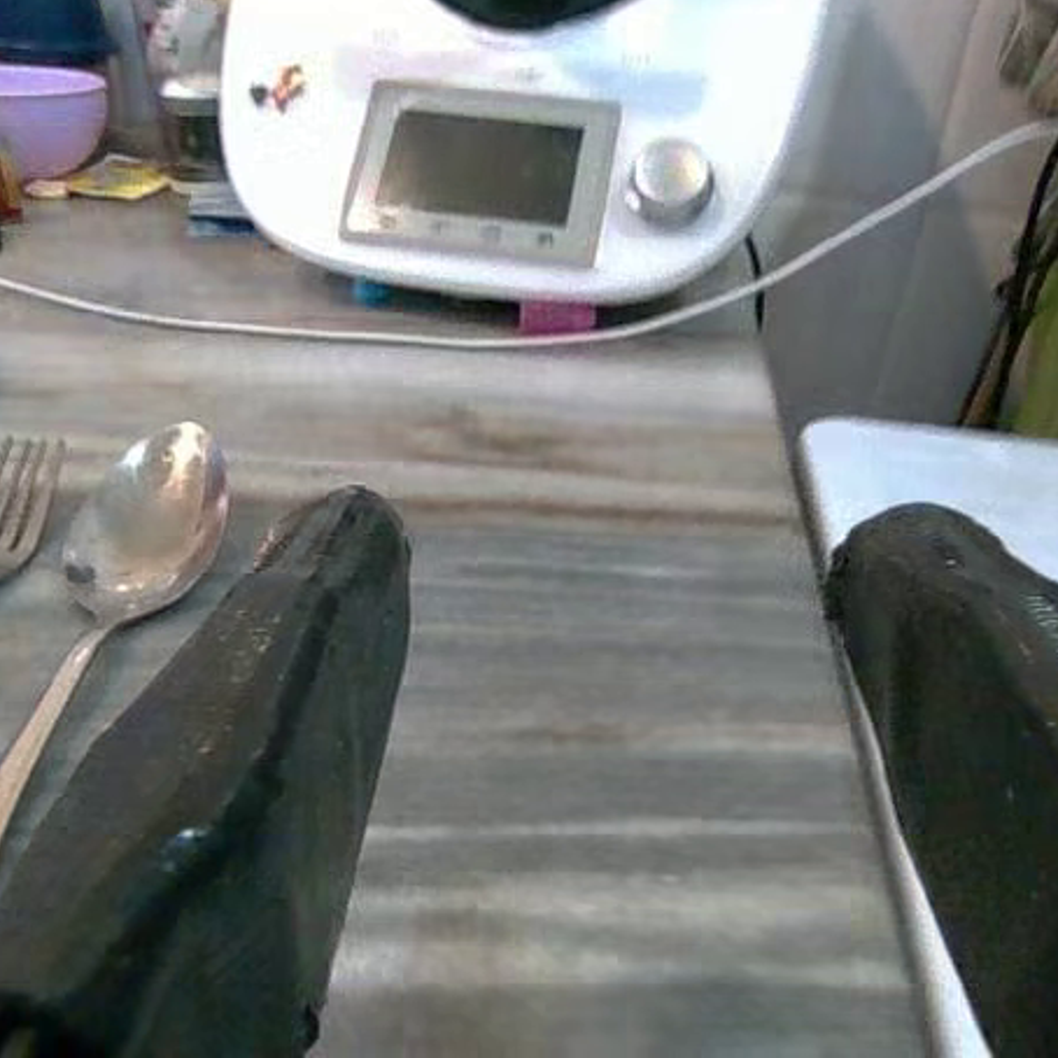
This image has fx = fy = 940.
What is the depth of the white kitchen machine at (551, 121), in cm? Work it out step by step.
Real size ≈ 28.1 cm
Opposite edges: (222, 121), (795, 121)
Apparent size = 795 - 222 = 573 px
Distance = focal length × real size / apparent size = 940 × 28.1 / 573 = 46.1 cm
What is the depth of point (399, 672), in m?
0.097
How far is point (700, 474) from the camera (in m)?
0.321
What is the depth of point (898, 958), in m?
0.165
